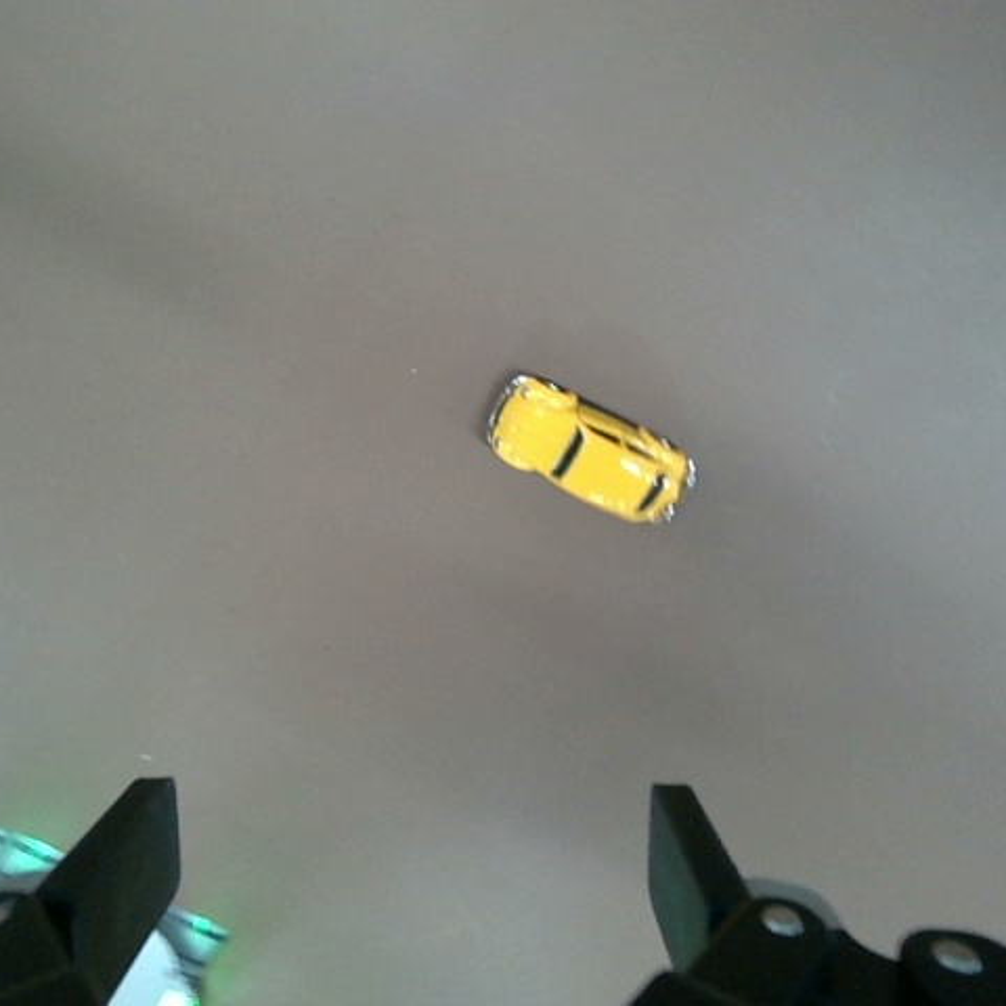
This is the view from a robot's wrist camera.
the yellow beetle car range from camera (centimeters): 41
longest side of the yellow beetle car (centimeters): 11
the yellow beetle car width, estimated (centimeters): 5
